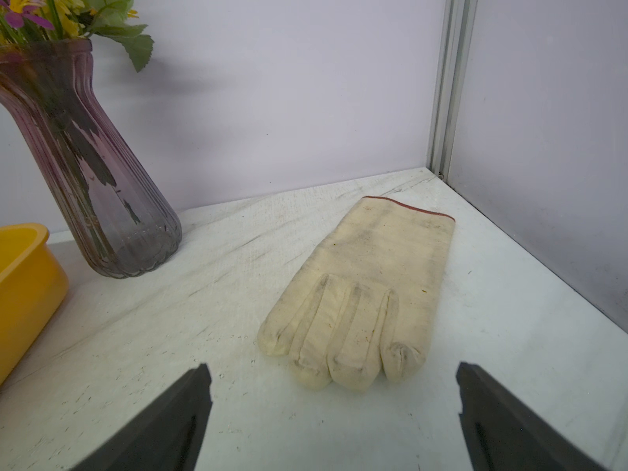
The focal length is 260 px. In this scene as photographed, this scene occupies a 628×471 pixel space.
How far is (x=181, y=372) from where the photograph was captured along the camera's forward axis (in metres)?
0.23

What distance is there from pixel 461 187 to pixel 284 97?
0.35 metres

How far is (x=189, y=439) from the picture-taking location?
3.61 inches

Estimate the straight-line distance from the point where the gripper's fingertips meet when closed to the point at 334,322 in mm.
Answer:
134

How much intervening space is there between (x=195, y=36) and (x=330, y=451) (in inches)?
18.35

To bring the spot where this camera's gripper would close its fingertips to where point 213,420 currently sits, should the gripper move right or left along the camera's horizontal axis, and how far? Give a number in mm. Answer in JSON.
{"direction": "left", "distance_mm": 79}

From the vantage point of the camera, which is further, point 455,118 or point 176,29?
point 455,118

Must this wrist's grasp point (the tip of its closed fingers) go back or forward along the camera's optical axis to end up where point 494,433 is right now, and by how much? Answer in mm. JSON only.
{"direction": "back", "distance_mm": 18}

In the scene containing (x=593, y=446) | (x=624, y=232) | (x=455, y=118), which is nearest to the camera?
(x=593, y=446)

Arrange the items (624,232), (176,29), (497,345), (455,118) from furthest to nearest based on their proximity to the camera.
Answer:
(455,118) → (176,29) → (624,232) → (497,345)

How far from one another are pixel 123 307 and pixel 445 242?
1.200 feet

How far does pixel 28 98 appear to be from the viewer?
0.24 metres

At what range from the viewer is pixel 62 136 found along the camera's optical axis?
26.3cm

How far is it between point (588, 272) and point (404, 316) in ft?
0.85

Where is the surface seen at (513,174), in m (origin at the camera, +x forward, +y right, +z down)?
(0.375, 0.299, -0.085)

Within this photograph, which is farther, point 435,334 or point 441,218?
point 441,218

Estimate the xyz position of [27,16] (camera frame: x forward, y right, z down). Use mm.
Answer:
(228, -233, -167)

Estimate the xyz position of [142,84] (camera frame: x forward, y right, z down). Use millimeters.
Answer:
(385, -240, -198)

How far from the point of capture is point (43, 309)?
275 mm

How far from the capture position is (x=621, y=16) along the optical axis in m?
0.23

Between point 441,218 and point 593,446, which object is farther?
point 441,218

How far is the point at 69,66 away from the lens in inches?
9.93

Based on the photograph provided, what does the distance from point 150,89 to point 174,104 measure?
0.03 m

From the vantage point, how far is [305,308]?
0.799 ft

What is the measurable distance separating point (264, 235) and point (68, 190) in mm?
204

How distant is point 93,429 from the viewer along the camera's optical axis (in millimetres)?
203

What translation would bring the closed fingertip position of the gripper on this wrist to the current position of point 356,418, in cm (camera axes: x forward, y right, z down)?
(9.0, 2.4, 7.1)
